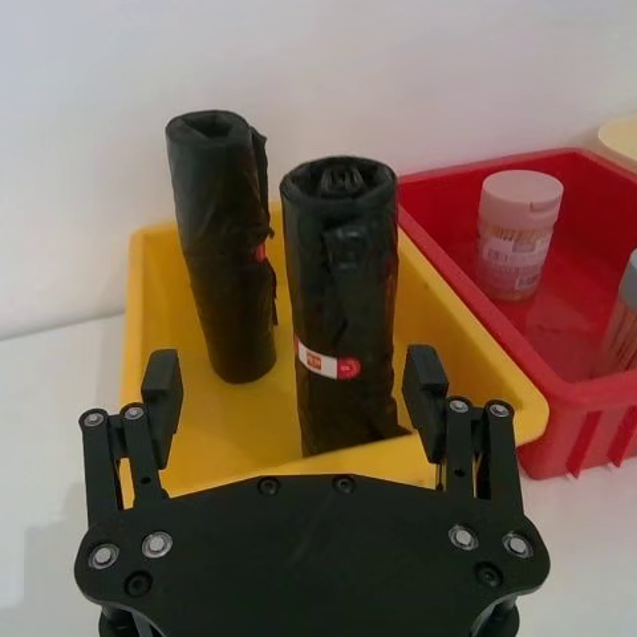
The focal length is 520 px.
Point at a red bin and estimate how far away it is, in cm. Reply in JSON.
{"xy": [571, 445], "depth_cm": 25.0}
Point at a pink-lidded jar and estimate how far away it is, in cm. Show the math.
Pixel: (520, 232)
Opposite edges: (500, 298), (526, 171)
Apparent span = sqrt((526 - 500)^2 + (298 - 171)^2) = 130 px
Real span: about 8.9 cm
Depth = focal length * real span / apparent span = 520 * 8.9 / 130 = 35.6 cm
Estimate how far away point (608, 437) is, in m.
0.250
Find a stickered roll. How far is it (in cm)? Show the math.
Pixel: (339, 305)
Opposite edges: (290, 308), (395, 301)
Apparent span = sqrt((395 - 290)^2 + (308 - 301)^2) = 105 px
Real span: about 4.1 cm
Depth = focal length * real span / apparent span = 520 * 4.1 / 105 = 20.3 cm
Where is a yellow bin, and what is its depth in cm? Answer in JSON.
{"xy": [149, 284], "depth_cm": 34.0}
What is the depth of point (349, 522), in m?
0.108
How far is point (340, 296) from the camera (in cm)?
18.7
